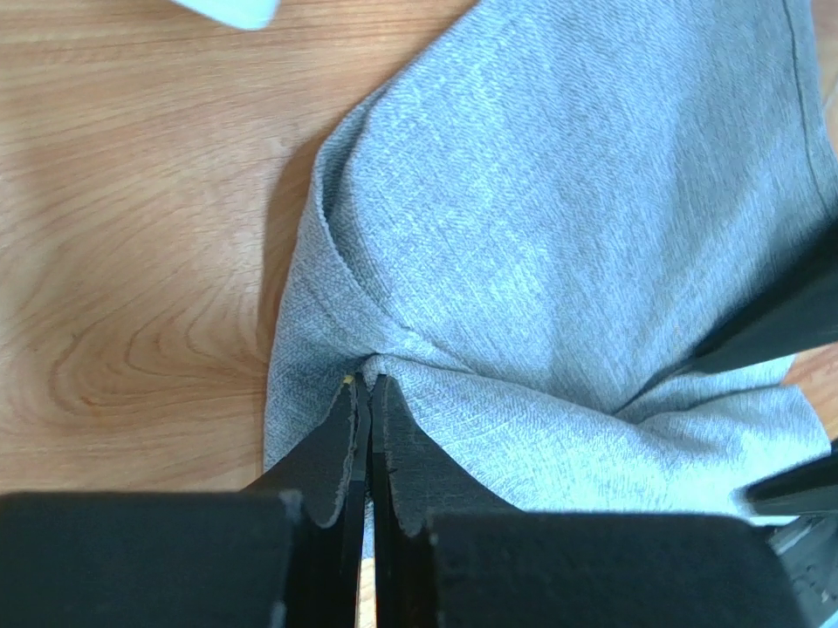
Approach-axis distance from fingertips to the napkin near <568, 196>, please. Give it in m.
0.063 m
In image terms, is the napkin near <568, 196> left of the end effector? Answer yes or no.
no
